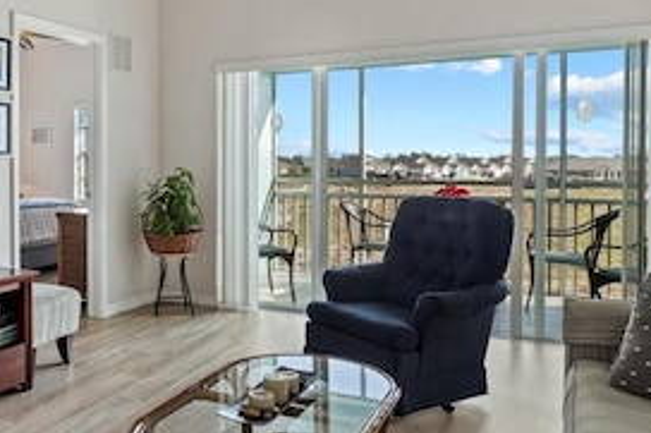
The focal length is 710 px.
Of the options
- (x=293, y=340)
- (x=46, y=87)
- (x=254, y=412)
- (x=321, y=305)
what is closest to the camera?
(x=254, y=412)

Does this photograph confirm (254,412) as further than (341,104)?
No

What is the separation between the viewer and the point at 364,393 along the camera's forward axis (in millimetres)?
2501

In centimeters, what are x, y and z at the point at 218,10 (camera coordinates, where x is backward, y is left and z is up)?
(-562, 87, 165)

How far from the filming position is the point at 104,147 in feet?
16.8

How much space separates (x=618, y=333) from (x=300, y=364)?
108cm

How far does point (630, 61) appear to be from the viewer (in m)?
5.01

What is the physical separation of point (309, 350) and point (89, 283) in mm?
2282

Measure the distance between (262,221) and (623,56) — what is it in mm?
2689

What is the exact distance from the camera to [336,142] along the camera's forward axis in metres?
5.66

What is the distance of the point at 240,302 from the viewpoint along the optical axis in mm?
5751

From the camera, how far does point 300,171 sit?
19.0 ft

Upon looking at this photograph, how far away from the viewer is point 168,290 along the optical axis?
5907 millimetres

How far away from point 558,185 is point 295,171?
1.84 metres

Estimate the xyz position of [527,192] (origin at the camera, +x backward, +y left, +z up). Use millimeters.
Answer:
(-5261, -1286, 169)

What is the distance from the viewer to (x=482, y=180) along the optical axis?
17.6 feet

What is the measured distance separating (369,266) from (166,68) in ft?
9.33

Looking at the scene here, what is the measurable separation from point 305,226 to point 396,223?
6.28ft

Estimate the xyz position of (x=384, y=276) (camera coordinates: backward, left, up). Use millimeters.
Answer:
(-3932, -270, -311)

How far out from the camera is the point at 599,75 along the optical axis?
5.08 metres

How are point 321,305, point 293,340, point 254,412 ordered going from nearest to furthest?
point 254,412, point 321,305, point 293,340

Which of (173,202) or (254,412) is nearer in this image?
(254,412)

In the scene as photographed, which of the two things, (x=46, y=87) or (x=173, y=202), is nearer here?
(x=173, y=202)
